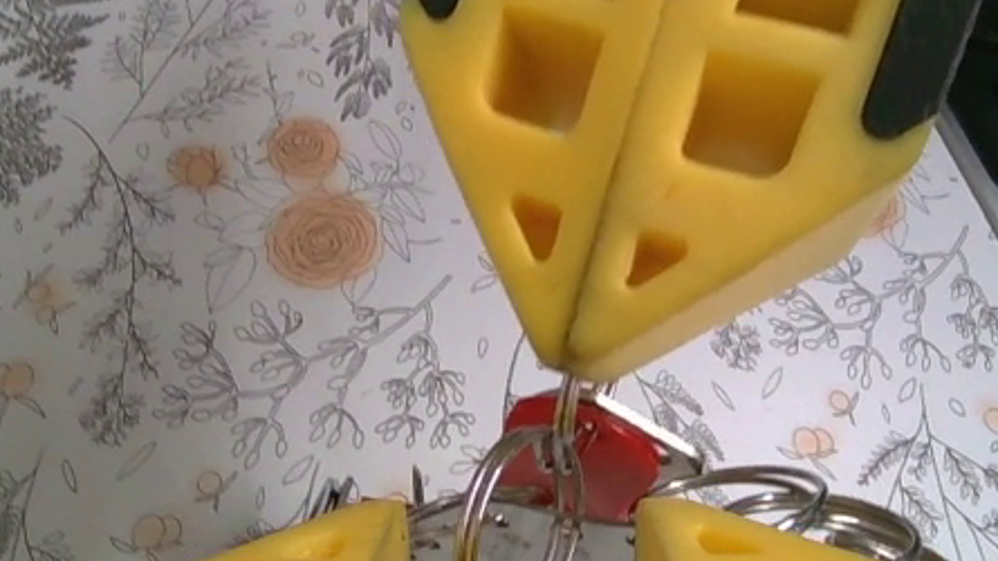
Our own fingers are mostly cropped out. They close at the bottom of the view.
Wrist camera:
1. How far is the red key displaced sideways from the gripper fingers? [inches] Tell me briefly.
Probably 0.6 inches to the right.
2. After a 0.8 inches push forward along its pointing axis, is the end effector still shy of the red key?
Yes.
